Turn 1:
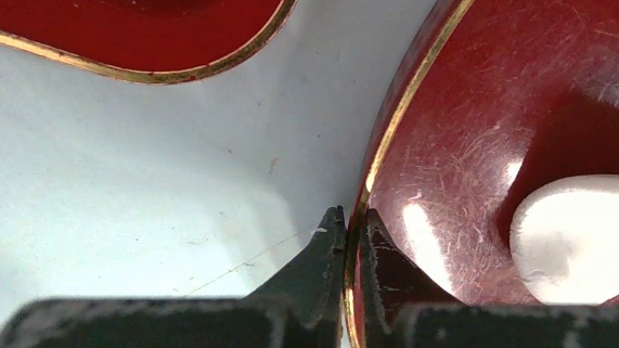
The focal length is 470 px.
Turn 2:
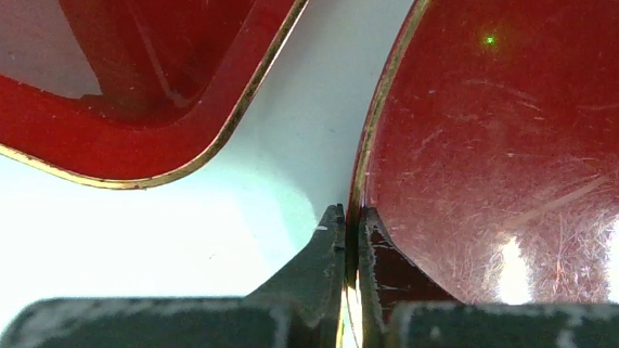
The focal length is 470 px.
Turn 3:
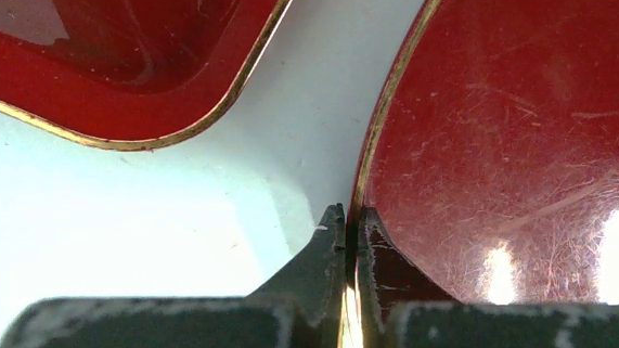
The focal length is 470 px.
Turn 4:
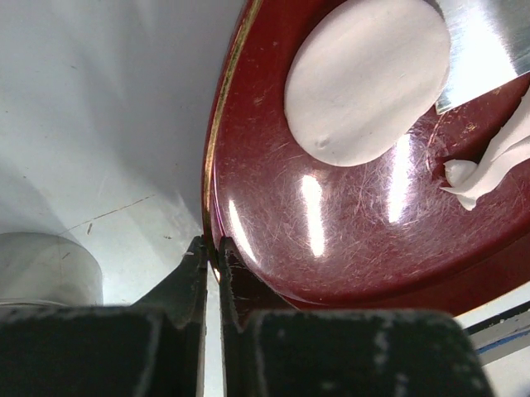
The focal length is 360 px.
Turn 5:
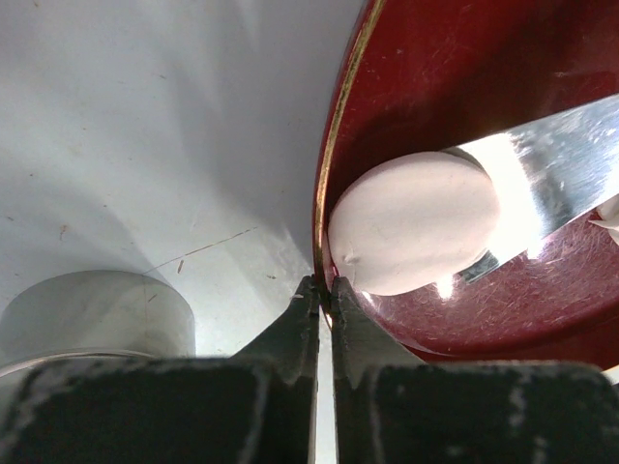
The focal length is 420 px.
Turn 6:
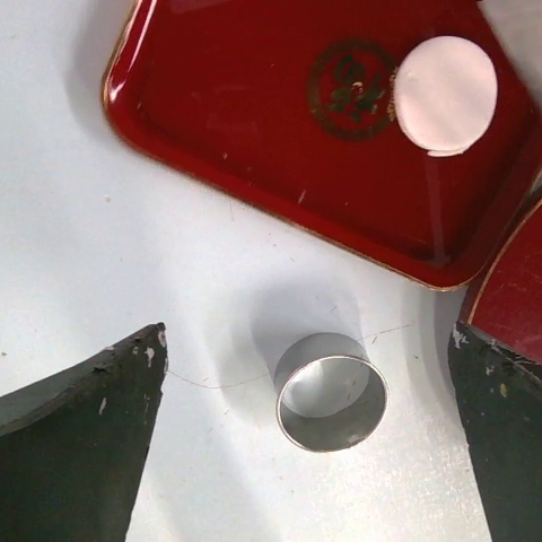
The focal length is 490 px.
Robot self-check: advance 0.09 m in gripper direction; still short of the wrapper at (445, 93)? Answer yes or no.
Yes.
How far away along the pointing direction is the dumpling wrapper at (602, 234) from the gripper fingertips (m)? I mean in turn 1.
The gripper's remaining advance to be level with the dumpling wrapper at (602, 234) is 0.006 m.
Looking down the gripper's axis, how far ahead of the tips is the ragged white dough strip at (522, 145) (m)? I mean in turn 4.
The forward distance from the fingertips along the approach axis to the ragged white dough strip at (522, 145) is 0.053 m.
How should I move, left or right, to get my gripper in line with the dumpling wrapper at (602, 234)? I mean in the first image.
The dumpling wrapper at (602, 234) lies to the gripper's right.
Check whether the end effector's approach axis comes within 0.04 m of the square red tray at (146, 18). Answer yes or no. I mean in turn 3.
No.
